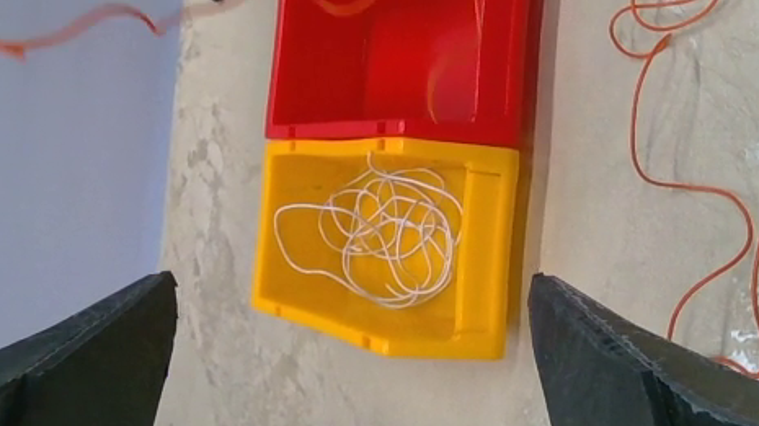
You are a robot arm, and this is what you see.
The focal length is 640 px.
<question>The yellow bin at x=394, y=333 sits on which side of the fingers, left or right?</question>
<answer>Right!</answer>
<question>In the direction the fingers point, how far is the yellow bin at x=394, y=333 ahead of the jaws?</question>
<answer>10.0 centimeters from the fingertips.</answer>
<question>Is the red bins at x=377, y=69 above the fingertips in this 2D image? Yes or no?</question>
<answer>Yes.</answer>
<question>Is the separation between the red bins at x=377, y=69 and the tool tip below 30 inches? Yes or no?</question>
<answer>yes</answer>
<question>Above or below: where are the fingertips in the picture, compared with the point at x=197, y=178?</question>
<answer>The fingertips appear below the point at x=197, y=178 in the picture.</answer>
